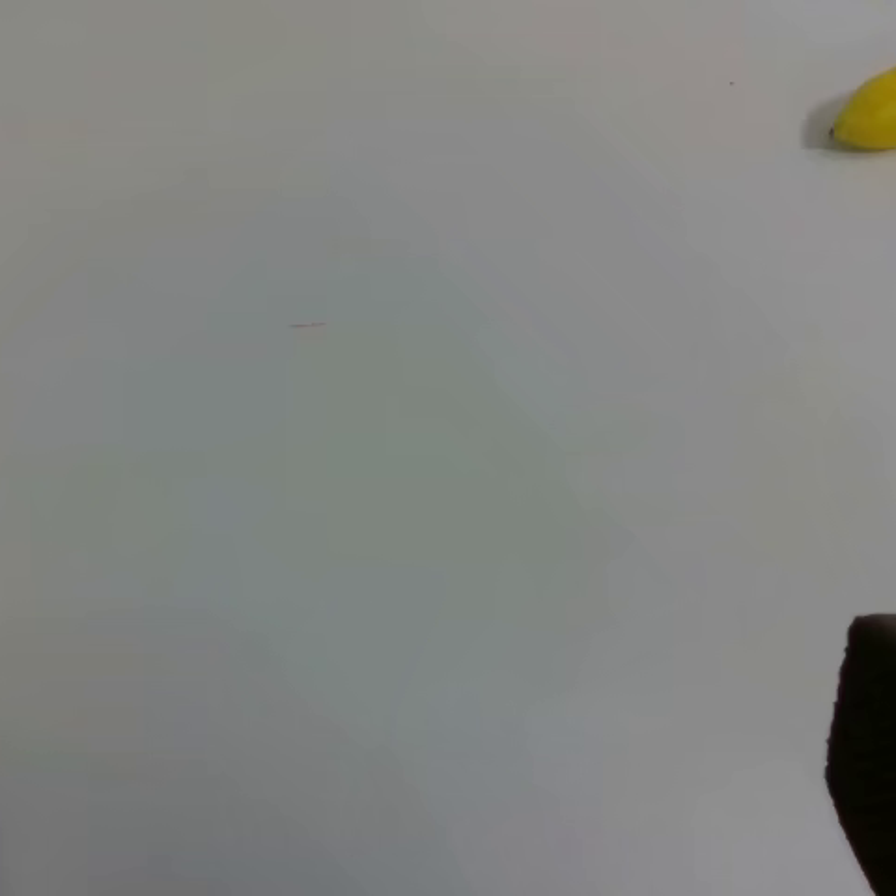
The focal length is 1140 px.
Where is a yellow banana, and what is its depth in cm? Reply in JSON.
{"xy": [880, 116], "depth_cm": 49.2}
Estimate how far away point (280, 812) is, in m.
0.355
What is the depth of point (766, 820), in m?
0.357
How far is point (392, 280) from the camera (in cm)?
47.5
